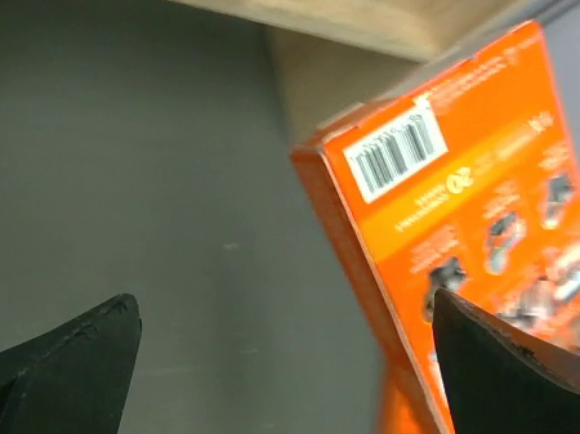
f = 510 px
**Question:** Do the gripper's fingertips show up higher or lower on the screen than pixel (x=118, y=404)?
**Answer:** Higher.

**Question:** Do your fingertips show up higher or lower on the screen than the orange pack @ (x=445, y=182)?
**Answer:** Lower.

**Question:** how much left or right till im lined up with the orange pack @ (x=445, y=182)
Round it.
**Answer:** 0.05 metres to the right.

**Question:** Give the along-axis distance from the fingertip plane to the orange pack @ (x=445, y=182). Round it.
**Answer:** 0.04 metres.

